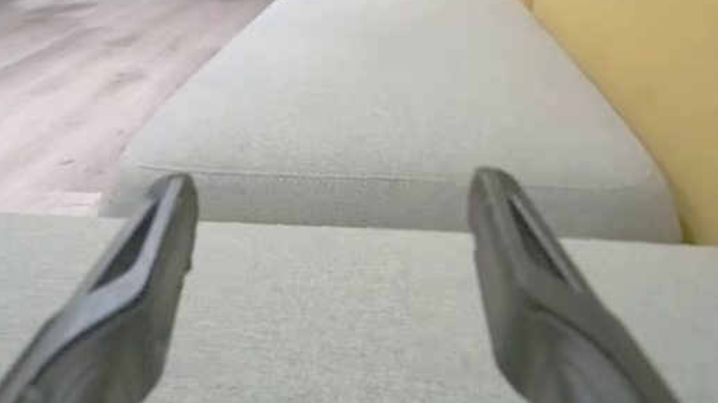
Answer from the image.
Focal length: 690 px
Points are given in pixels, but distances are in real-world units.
Input: Next, the distance between pixel (175, 227) and pixel (405, 139). A rough figure will do. Tell me briefly.
Output: It comes to 59 cm.
Input: From the camera's point of view, is pixel (573, 31) more than 200 cm away?
Output: No.
Input: Find the distance between pixel (405, 139) and the camera. A rough figure will do. Tell me briefly.
Output: It's roughly 68 cm from the lens.
